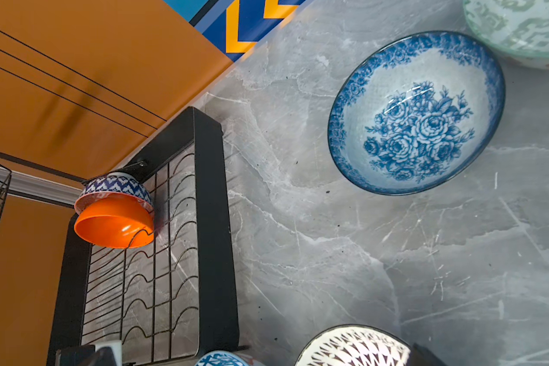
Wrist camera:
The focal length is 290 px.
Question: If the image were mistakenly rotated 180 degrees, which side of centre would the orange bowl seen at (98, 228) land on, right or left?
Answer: right

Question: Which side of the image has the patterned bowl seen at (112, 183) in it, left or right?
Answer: left

